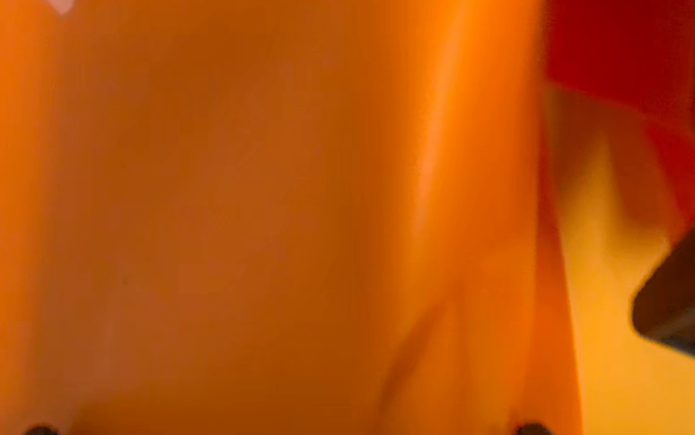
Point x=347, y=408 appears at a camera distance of 80 millimetres.
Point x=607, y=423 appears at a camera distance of 136 millimetres.
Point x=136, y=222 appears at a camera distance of 86 millimetres.
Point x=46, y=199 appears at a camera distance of 91 millimetres.
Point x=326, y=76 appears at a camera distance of 70 millimetres.
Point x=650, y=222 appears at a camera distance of 127 millimetres.
